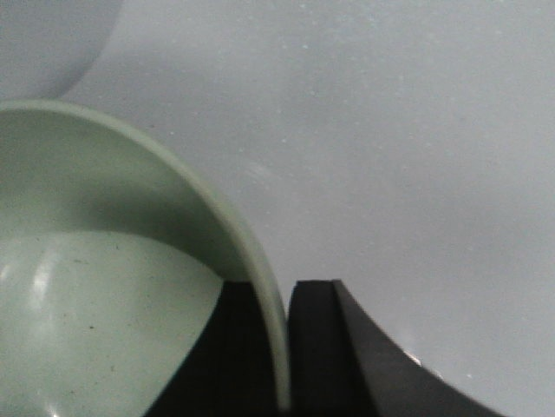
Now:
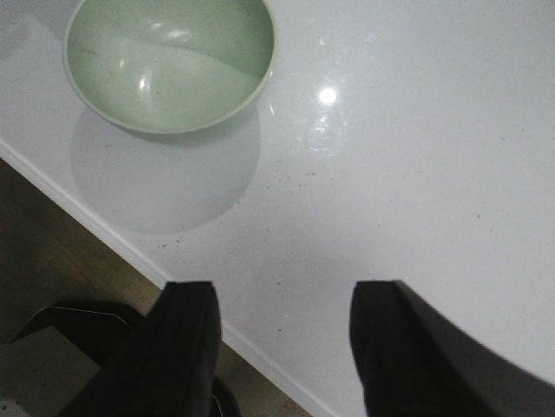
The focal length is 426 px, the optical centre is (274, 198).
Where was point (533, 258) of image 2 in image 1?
out of view
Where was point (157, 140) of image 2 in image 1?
out of view
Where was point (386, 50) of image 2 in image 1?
[540, 126]
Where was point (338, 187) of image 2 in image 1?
out of view
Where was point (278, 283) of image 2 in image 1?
out of view
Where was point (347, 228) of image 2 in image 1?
out of view
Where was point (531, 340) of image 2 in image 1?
out of view
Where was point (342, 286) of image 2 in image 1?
out of view
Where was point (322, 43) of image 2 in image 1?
[383, 132]
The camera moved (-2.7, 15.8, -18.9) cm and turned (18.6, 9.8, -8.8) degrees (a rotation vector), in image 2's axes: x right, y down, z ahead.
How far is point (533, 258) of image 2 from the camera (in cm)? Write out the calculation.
Match in image 1: out of view, so can't triangulate
Depth by eye ≈ 29.9 cm
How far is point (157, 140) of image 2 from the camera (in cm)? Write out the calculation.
Match in image 1: out of view, so can't triangulate
Depth by eye ≈ 27.4 cm
